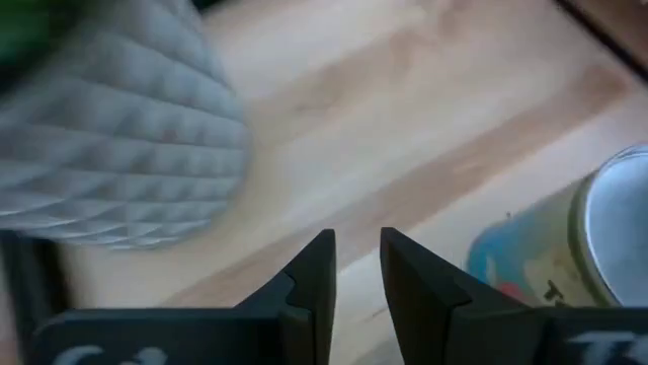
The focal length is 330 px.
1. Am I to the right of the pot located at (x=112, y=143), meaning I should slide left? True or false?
true
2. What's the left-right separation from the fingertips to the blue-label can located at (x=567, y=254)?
6.8 cm right, roughly.
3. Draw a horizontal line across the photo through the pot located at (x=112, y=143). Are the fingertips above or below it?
In the photo, the fingertips are below the pot located at (x=112, y=143).
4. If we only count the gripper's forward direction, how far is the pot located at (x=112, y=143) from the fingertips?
1.1 cm forward.
